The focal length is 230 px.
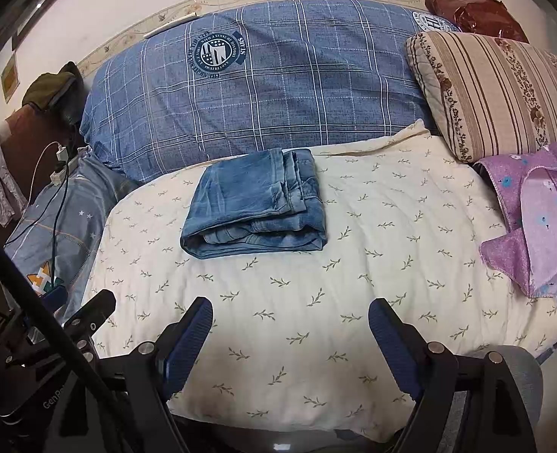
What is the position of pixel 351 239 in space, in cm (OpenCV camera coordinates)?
(9.8, 1.8, 30.6)

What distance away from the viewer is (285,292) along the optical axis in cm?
27.3

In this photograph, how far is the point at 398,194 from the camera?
1.182ft

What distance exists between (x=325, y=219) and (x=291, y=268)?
95 mm

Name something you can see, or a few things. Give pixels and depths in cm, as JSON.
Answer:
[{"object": "blue plaid pillow", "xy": [265, 101], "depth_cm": 48.4}]

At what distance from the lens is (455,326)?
0.634 feet

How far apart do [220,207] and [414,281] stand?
0.28m

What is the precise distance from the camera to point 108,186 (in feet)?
1.74

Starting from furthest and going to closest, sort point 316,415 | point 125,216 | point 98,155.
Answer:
point 98,155 → point 125,216 → point 316,415

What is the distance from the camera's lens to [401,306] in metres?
0.23

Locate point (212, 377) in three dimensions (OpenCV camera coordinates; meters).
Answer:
(-0.077, 0.170, 0.217)

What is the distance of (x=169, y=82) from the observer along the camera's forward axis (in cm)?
47.1

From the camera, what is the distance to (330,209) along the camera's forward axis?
35.1cm

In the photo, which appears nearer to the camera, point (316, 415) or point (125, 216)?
point (316, 415)

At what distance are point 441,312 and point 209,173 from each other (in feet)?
1.35

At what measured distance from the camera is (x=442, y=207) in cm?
31.5

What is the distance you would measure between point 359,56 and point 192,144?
455 mm

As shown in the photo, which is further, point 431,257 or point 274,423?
point 431,257
